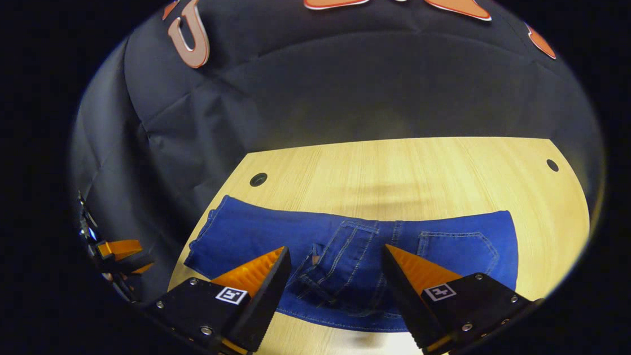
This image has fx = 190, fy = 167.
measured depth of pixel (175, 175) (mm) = 544
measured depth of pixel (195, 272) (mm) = 272
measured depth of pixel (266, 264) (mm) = 119
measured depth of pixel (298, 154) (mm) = 528
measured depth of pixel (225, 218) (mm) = 389
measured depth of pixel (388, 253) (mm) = 128
